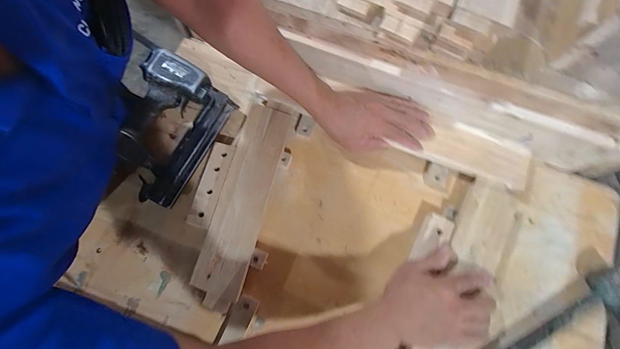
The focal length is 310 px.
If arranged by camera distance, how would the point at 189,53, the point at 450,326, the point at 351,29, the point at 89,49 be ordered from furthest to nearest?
the point at 189,53 > the point at 351,29 > the point at 450,326 > the point at 89,49

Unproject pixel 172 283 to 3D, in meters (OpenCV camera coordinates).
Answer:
(-0.216, 0.172, 0.491)

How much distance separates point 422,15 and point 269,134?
0.28m

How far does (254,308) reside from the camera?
46.7 centimetres

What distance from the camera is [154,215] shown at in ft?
1.70

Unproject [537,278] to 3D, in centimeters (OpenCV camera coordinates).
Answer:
(36.7, 16.7, 50.5)

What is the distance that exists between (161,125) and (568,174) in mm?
716

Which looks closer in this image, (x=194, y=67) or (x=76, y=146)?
(x=76, y=146)

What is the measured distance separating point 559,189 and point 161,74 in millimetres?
699

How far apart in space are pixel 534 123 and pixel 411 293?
0.31 m

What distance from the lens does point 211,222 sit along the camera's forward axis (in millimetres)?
481

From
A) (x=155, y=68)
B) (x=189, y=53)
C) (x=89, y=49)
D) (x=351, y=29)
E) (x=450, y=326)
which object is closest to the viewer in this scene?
(x=89, y=49)

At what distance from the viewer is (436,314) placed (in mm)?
405

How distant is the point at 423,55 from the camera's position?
451 mm

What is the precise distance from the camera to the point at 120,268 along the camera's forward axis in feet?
1.61

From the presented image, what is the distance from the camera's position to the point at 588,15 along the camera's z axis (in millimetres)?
359

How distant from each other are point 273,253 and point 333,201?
13.1 cm

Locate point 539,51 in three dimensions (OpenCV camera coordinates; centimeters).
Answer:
(32.2, -17.2, 44.0)

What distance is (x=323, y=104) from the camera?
475 millimetres

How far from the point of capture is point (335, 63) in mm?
513

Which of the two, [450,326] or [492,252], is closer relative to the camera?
[450,326]

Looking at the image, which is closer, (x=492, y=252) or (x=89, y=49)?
(x=89, y=49)

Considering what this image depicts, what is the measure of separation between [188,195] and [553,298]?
61.4 centimetres
